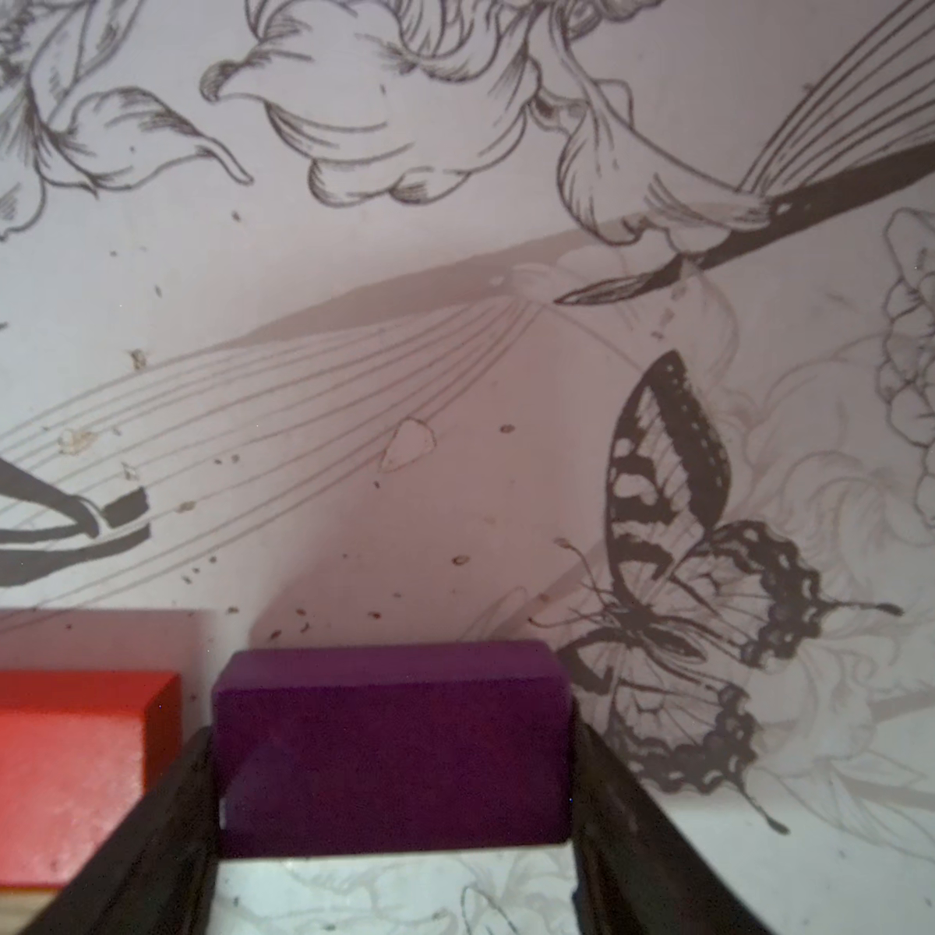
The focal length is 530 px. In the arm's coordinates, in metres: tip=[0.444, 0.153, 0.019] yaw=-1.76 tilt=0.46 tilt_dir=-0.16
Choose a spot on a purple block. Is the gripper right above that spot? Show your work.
Purple block: at (377, 748)
Spot straight below the gripper: (396, 758)
Offset right in the image ~ -0.002 m
Offset up in the image ~ 0.006 m
Image right, in the arm's axes = (cos(yaw), sin(yaw)) = (cos(-1.76), sin(-1.76)) = (-0.188, -0.982)
Image up, in the arm's axes = (-sin(yaw), cos(yaw)) = (0.982, -0.188)
Move = offset right * image right + offset up * image up = -0.002 * (-0.188, -0.982) + 0.006 * (0.982, -0.188) = (0.006, 0.001) m
Target = tip + move = (0.444, 0.153) + (0.006, 0.001) = (0.450, 0.154) m
Length of the move = sqrt(0.006**2 + 0.001**2) = 0.006 m
Lined up (within 0.02 m)? 0.006 < 0.02, so yes
